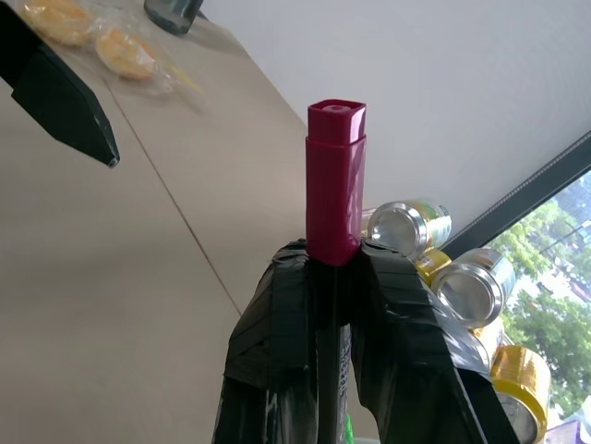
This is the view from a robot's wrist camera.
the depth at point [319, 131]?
It's about 2.7 inches away.
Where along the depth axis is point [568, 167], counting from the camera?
Roughly 23.9 inches.
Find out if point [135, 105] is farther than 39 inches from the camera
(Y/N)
N
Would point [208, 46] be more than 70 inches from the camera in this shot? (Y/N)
N
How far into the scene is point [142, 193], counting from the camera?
Point [142, 193] sits about 13.5 inches away.
